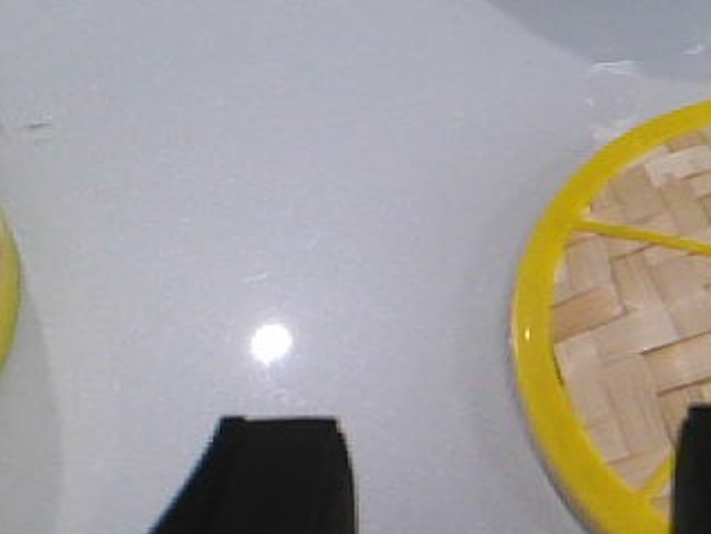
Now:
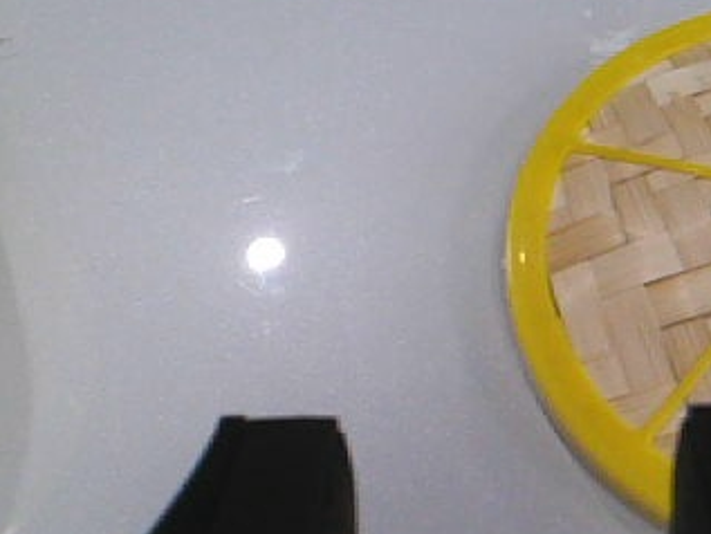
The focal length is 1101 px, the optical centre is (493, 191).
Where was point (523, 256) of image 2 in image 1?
[528, 327]
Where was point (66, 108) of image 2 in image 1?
[99, 188]
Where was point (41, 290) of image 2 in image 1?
[72, 358]
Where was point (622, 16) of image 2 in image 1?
[621, 104]
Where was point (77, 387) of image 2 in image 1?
[105, 449]
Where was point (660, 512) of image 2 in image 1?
out of view
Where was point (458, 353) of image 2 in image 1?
[466, 419]
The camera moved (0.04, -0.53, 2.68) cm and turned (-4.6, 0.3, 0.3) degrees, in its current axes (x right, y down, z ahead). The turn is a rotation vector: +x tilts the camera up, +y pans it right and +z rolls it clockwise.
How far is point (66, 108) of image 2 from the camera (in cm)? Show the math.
Same point in image 1: (99, 188)
Lens distortion: small
Without the rotation = (99, 188) rotated by (4.6, -0.3, -0.3) degrees = (91, 101)
Parallax in x = 91 - 66 = 25 px
Pixels from centre = 91 - 493 = -402 px
Depth = (focal length * move right - pixels from centre * move ahead) / parallax = (1101 * 0.04 - (-402) * 2.68) / 25 = (44.04 - (-1077.36)) / 25 = 1121.4 / 25 = 44.9 cm
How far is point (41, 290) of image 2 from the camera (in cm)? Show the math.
Same point in image 1: (72, 358)
Lens distortion: small
Without the rotation = (72, 358) rotated by (4.6, -0.3, -0.3) degrees = (70, 271)
Parallax in x = 70 - 41 = 29 px
Pixels from centre = 70 - 493 = -423 px
Depth = (focal length * move right - pixels from centre * move ahead) / parallax = (1101 * 0.04 - (-423) * 2.68) / 29 = (44.04 - (-1133.64)) / 29 = 1177.68 / 29 = 40.6 cm
